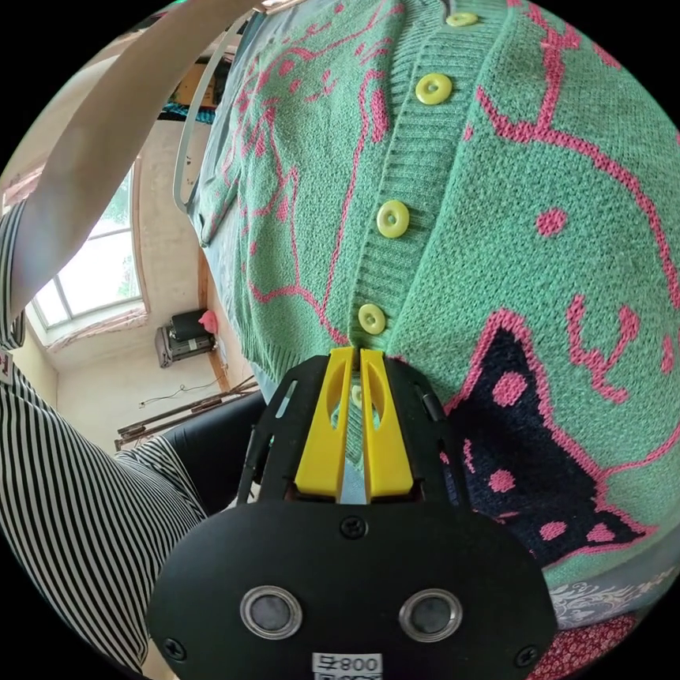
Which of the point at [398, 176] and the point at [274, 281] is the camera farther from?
The point at [274, 281].
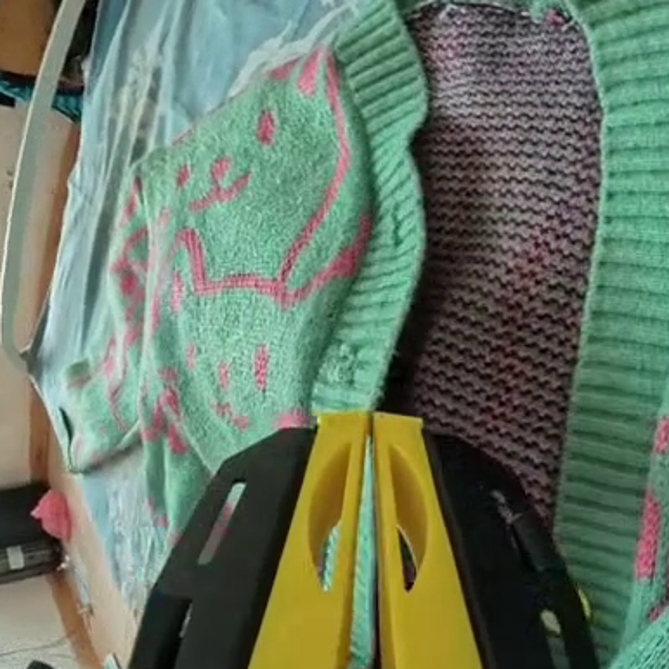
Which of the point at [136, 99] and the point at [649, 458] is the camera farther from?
The point at [136, 99].
